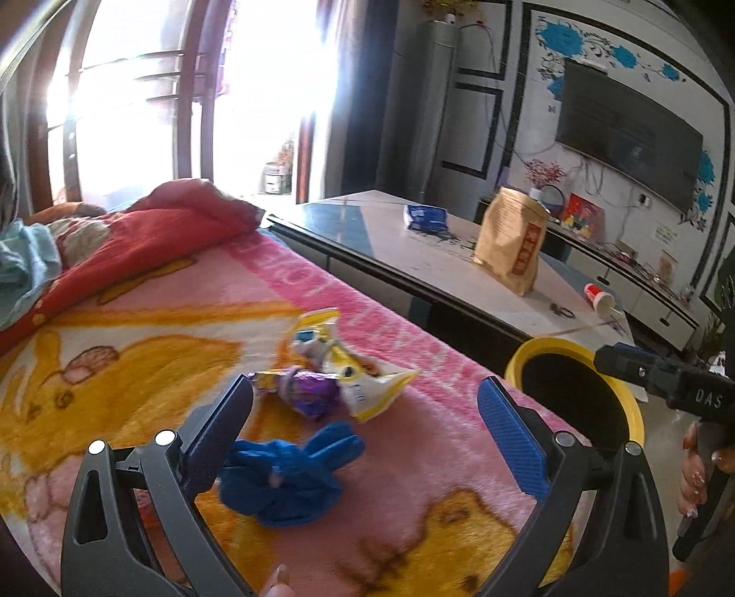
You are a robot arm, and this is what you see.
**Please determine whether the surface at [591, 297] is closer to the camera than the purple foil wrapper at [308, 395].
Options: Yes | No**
No

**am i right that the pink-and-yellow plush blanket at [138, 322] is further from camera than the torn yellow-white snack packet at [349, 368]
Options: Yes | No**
Yes

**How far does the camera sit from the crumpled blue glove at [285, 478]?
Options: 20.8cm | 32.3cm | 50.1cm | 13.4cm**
13.4cm

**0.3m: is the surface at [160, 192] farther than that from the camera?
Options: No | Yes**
Yes

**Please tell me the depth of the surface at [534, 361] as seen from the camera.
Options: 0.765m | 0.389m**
0.389m

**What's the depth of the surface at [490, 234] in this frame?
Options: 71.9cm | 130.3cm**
71.9cm

